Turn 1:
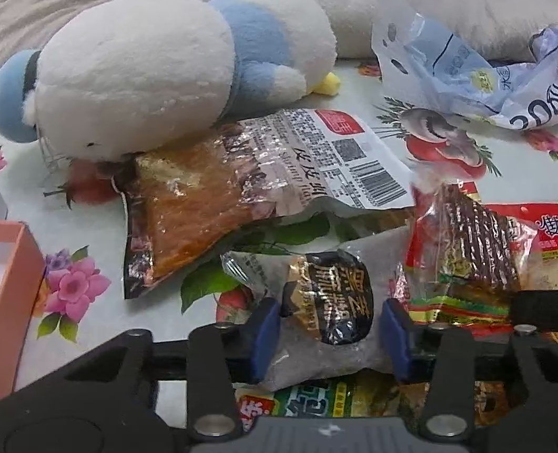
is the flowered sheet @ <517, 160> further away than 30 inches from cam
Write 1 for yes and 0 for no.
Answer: 0
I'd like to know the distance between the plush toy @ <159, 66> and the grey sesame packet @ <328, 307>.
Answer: 6.0 inches
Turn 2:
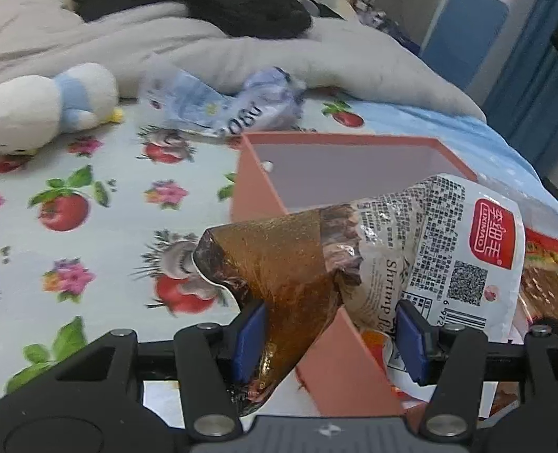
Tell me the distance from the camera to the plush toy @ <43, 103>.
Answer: 17.8 inches
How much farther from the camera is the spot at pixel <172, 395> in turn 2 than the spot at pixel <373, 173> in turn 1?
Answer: 2.8 inches
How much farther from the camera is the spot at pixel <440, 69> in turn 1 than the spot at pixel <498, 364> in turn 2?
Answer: 10.8 inches
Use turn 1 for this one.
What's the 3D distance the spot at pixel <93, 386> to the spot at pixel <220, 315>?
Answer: 4.7 inches
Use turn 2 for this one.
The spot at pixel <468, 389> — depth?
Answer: 2.6 inches
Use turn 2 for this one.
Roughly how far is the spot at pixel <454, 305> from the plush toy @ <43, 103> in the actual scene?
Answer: 21.3 inches
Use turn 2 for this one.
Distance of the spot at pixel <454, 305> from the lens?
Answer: 6.3 inches
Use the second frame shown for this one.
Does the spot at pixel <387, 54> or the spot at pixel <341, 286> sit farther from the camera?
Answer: the spot at pixel <387, 54>
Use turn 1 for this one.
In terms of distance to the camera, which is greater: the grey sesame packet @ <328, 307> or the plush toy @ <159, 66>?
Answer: the plush toy
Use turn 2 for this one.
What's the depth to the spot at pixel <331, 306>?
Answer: 6.0 inches
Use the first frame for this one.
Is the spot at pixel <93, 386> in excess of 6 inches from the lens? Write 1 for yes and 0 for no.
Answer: 0
